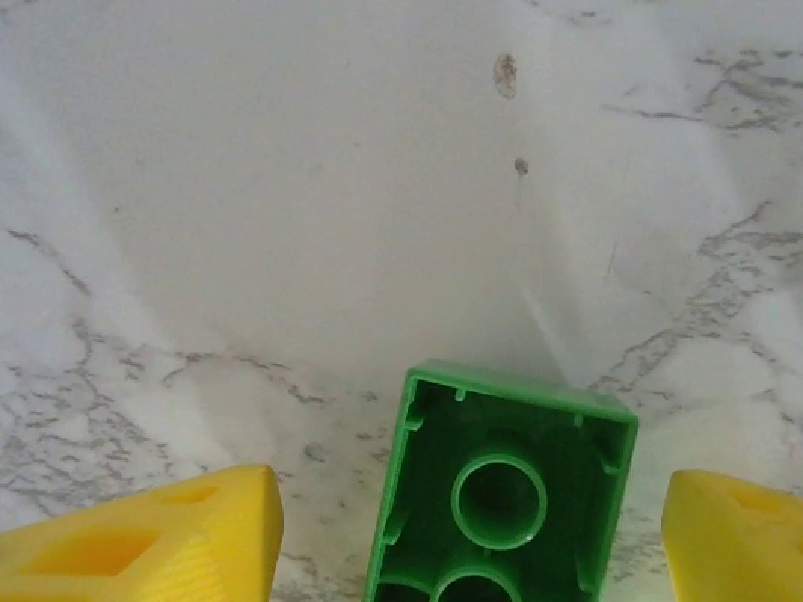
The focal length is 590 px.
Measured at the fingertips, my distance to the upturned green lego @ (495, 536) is 0.5 in.
